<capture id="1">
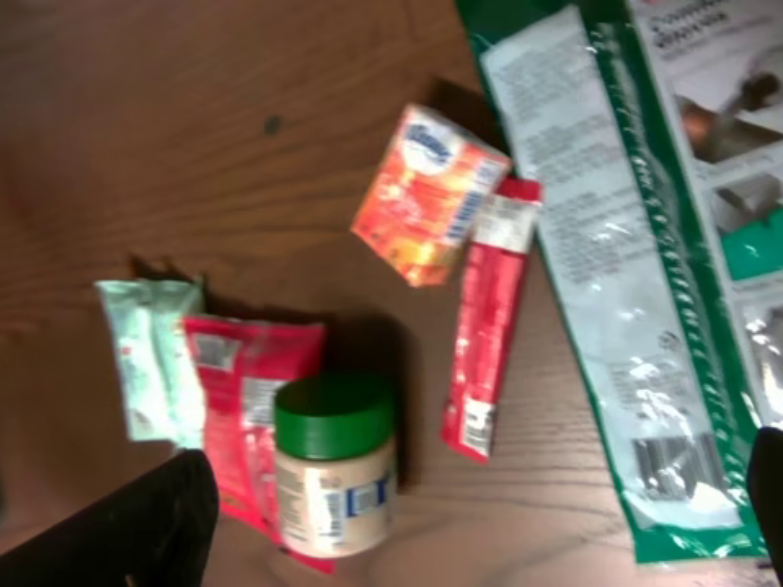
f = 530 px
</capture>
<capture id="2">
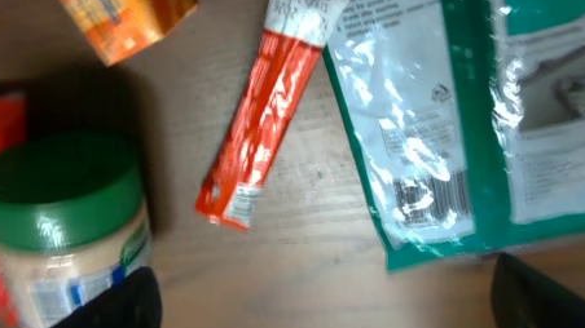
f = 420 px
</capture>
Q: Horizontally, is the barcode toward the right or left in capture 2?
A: right
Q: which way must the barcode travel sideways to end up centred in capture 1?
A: left
